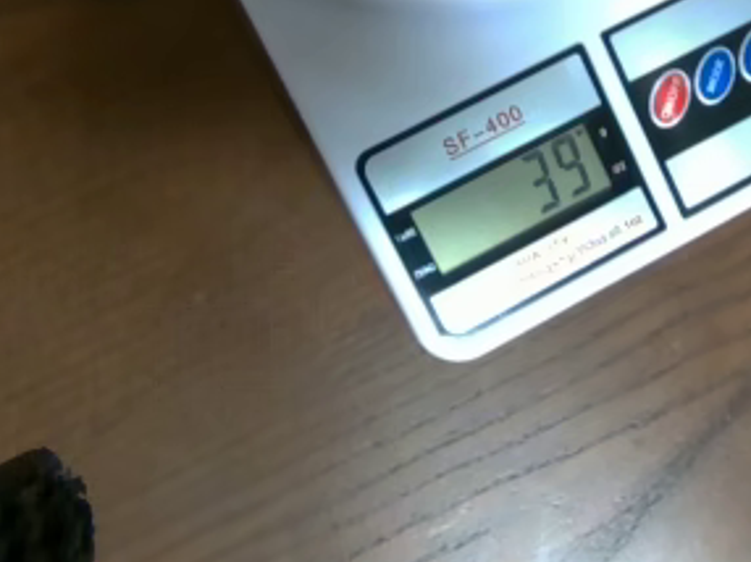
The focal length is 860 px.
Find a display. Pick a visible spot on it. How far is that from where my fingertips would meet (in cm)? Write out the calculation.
Where the fingertips would meet: at (476, 515), depth ≈ 9.5 cm
Display: at (550, 177), depth ≈ 22.7 cm
Forward = object depth − fingertip depth = 22.7 − 9.5 = 13.2 cm
Right of the fingertips ≈ 1.8 cm
Down from the fingertips ≈ -4.3 cm
Distance = √(forward² + right² + down²) = √(13.2² + 1.8² + (-4.3)²) = 14.0 cm
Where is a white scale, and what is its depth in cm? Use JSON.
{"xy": [579, 77], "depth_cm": 22.6}
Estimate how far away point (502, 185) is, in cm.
22.4
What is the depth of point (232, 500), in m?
0.23
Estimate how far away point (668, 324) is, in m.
0.25
